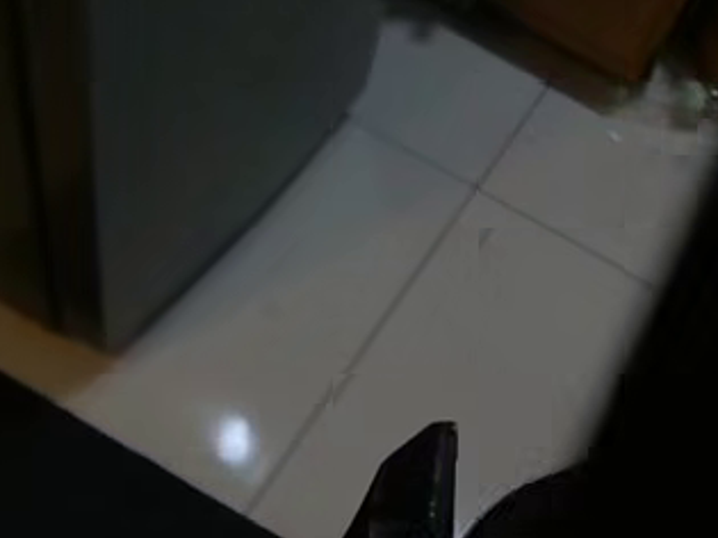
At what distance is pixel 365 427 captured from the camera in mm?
876

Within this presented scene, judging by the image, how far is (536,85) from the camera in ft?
4.06

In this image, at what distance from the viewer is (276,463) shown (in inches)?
33.04

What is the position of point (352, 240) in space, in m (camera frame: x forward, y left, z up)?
(1.008, 0.005, 0.030)

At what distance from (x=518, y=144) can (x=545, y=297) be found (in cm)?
23.8

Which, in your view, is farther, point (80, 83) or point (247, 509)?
point (247, 509)

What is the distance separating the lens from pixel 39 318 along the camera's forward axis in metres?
0.86

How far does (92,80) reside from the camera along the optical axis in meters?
0.59

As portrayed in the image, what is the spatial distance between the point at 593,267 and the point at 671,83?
0.39 meters

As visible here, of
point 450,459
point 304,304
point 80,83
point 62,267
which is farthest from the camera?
point 304,304

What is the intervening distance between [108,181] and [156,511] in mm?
292

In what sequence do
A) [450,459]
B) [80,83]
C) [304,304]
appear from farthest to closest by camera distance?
[304,304] > [80,83] > [450,459]

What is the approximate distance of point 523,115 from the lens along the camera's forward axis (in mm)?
1193

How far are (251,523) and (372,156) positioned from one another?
47.1 centimetres

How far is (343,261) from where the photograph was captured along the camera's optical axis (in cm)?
98.8

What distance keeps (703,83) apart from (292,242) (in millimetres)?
666

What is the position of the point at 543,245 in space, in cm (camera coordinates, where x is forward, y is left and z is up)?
(105.7, -21.6, 2.8)

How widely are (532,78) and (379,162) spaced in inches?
11.74

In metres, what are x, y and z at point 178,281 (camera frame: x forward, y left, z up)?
(0.889, 0.167, -0.013)

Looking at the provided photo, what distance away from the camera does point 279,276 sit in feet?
3.15

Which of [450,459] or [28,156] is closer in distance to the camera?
[450,459]

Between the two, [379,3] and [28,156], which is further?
[379,3]

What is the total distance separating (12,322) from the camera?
882 mm
